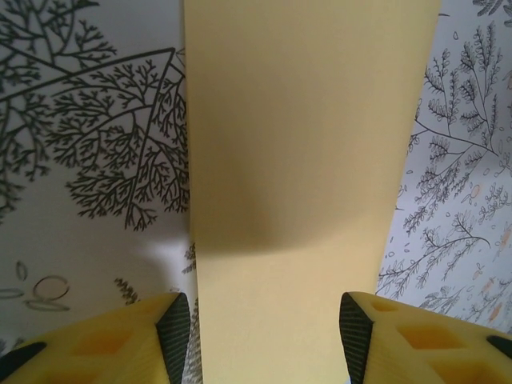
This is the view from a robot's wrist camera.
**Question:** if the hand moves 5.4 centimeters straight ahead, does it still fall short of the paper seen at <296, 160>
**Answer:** no

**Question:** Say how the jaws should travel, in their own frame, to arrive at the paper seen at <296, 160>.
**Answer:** 1.1 centimeters to the right; 3.5 centimeters up; 3.3 centimeters forward

